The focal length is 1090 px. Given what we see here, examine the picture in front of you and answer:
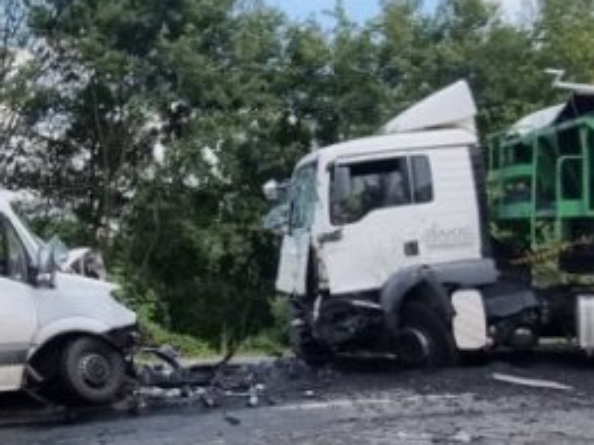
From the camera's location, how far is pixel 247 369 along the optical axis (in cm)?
1286

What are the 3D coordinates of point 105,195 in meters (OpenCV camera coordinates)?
(-4.23, -0.60, 23.90)

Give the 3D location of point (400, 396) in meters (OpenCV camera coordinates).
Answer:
(1.01, 1.69, 10.59)

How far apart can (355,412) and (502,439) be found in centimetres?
162

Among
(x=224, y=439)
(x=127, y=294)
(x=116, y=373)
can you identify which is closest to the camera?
(x=224, y=439)

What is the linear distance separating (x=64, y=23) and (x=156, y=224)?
4626 millimetres

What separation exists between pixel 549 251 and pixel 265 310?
11680 mm

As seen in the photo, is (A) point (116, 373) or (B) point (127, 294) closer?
(A) point (116, 373)

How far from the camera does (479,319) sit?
39.2 feet

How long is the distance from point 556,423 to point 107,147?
16.1m

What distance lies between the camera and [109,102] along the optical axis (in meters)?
23.4

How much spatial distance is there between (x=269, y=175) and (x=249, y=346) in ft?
12.9

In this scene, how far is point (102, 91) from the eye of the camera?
2321 centimetres

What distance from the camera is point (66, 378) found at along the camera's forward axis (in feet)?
34.0

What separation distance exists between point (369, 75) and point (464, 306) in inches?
479

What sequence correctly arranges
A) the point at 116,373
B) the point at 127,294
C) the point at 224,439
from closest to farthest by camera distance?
the point at 224,439
the point at 116,373
the point at 127,294

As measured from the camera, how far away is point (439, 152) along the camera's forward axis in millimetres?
12277

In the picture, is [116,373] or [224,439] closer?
[224,439]

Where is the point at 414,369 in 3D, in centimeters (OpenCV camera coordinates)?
(128, 160, 1192)

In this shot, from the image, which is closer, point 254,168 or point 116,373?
point 116,373

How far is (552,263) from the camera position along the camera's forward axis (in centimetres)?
1246

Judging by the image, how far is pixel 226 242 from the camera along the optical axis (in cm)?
2255

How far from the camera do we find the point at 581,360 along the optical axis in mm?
12993
